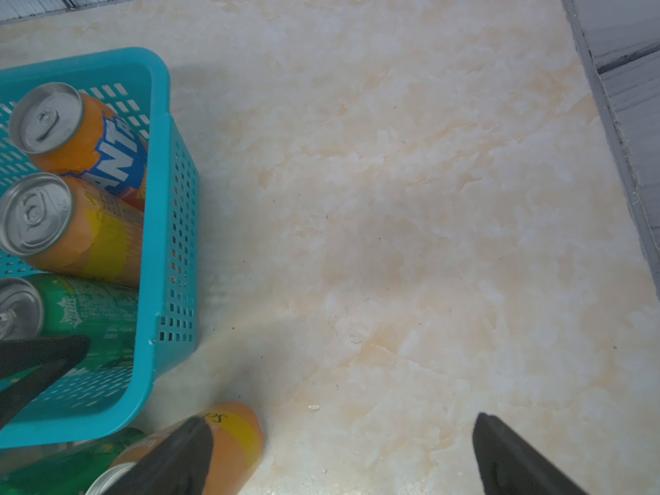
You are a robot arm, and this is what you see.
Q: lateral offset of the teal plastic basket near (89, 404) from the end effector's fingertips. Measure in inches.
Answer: left by 6.6
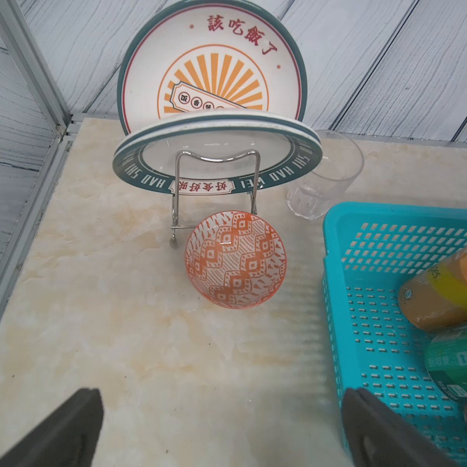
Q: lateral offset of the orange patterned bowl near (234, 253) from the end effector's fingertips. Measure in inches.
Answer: right by 1.1
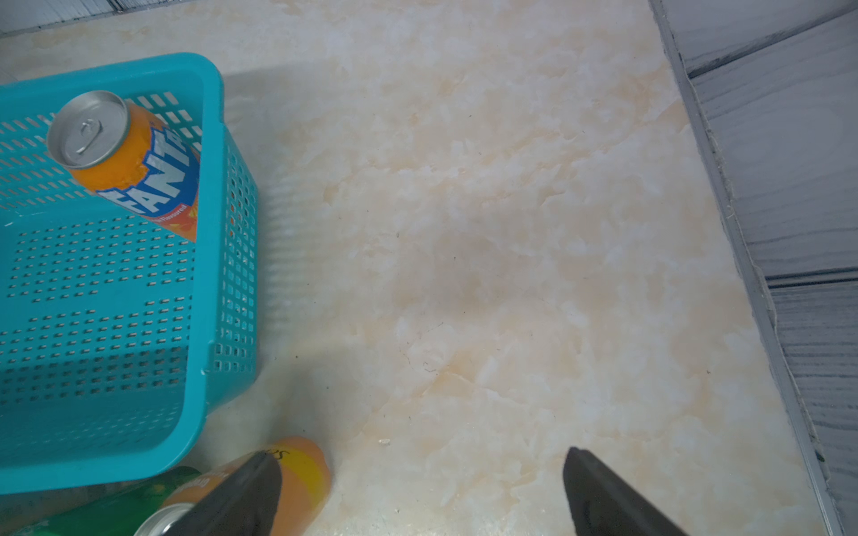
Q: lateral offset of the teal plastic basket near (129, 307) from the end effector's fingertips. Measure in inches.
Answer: left by 11.3
